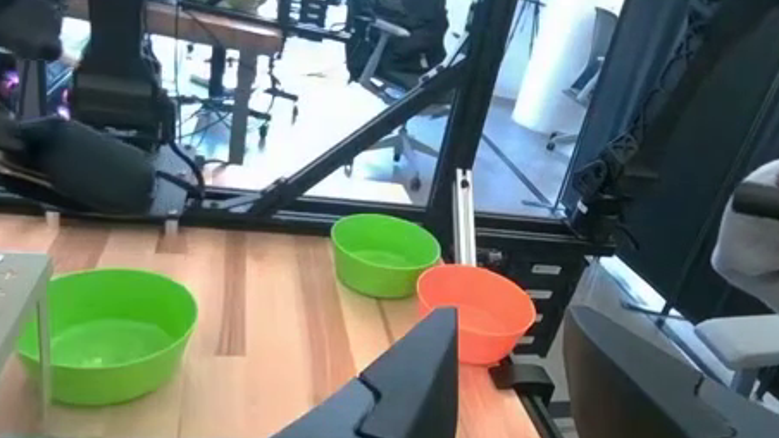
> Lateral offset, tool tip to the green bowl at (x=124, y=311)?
left by 28.6 centimetres
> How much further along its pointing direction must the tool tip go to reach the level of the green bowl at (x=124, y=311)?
30.4 centimetres
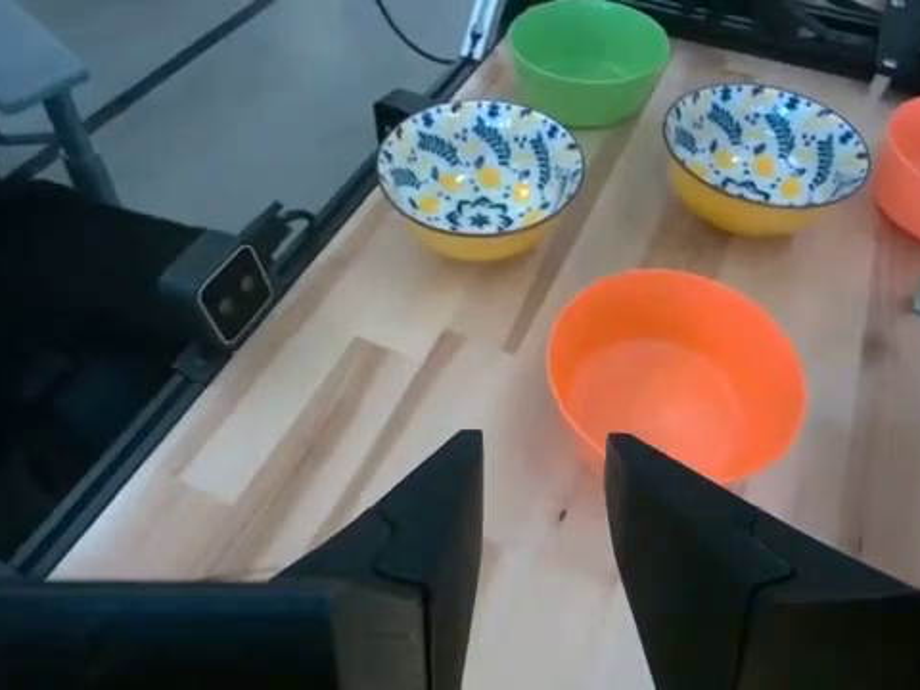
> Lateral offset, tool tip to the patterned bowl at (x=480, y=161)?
left by 1.5 centimetres
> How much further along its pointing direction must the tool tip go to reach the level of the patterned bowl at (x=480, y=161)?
32.7 centimetres
